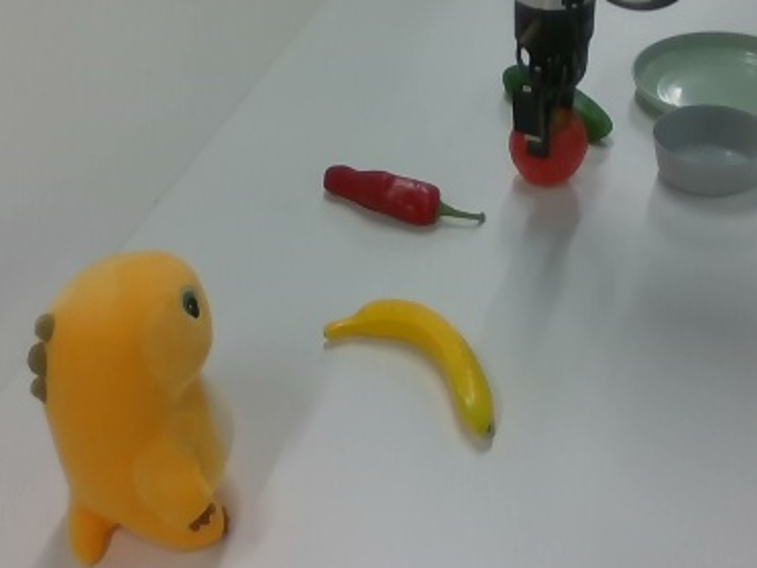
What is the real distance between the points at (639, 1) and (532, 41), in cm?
18.3
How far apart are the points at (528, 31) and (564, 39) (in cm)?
3.5
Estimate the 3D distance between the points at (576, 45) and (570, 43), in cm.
0.8
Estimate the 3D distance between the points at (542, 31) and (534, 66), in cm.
4.2
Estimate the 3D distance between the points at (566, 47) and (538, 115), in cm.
6.8
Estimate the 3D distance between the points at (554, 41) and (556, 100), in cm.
6.9
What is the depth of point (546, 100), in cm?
120.3
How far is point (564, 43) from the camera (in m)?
1.15
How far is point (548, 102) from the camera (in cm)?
120.3
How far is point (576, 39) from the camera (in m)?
1.15
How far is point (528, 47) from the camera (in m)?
1.17
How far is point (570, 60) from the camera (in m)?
1.21
